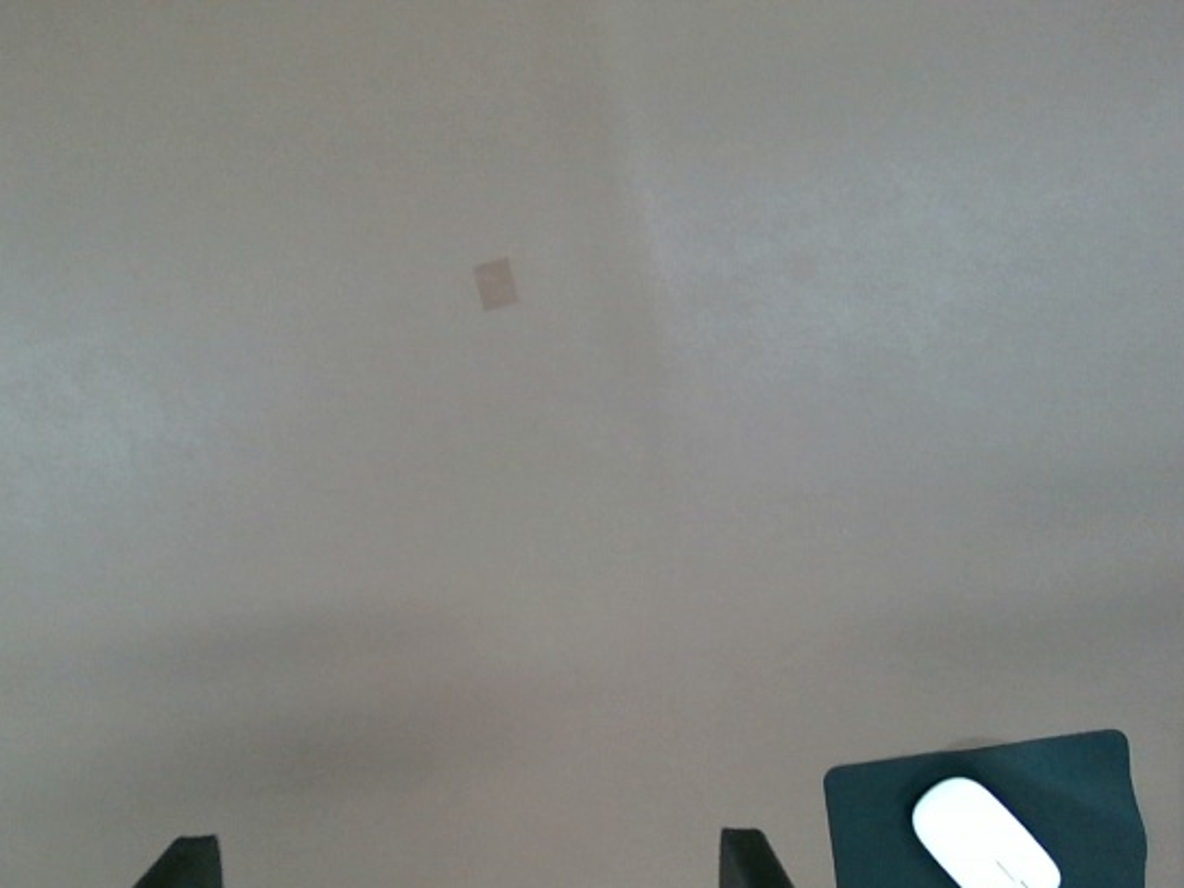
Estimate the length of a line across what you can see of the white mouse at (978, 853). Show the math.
Actual size: about 5.7 cm
Endpoints: (954, 878), (1015, 817)
Size in the image = sqrt((1015 - 954)^2 + (878 - 817)^2) = 86 px
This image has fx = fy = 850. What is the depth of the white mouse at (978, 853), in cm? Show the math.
Distance = focal length * actual size / size in the image = 850 * 5.7 / 86 = 56.3 cm
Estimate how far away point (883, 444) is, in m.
0.548
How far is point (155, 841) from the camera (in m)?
0.595
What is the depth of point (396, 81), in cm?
53.5
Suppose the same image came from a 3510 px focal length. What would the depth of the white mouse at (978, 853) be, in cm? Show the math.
Distance = focal length * actual size / size in the image = 3510 * 5.7 / 86 = 232.6 cm
